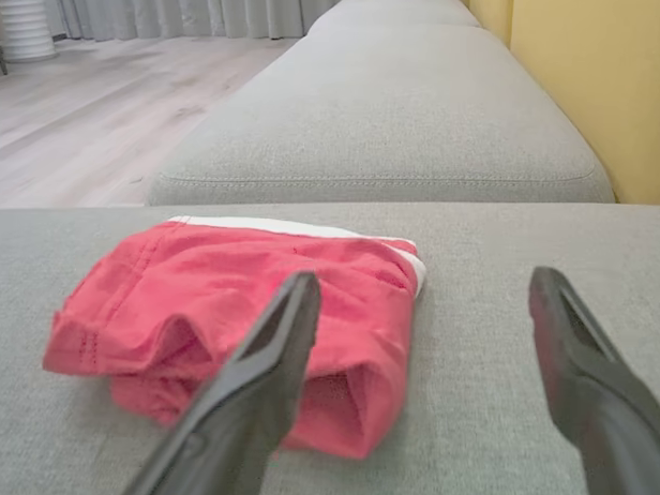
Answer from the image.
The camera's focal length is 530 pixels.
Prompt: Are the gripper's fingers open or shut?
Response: They are open.

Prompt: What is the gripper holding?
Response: It isn't holding anything.

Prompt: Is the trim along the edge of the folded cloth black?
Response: No, the trim is white.

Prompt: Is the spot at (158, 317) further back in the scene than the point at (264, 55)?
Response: No

